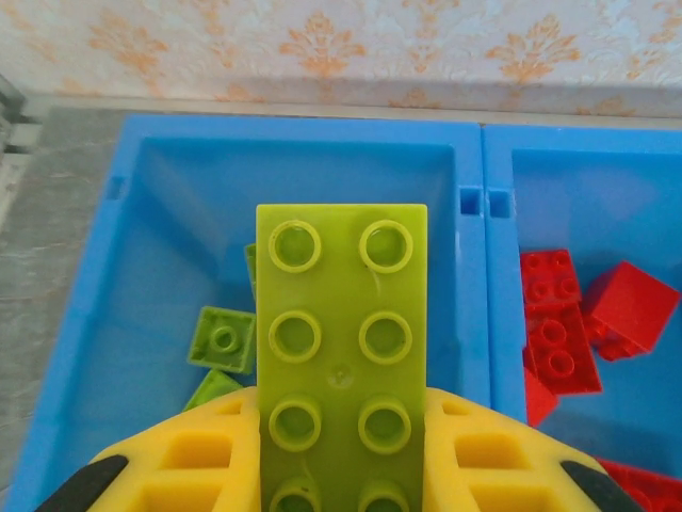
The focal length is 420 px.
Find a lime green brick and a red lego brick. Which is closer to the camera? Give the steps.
Lime green brick: at (342, 267), depth ≈ 7.5 cm
Red lego brick: at (629, 306), depth ≈ 21.6 cm
Comparison: 7.5 < 21.6
Closer: lime green brick
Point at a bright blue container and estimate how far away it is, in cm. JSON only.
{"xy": [188, 181], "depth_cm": 20.3}
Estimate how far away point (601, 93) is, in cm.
29.8
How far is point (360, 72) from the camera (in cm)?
30.5
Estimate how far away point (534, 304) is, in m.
0.227
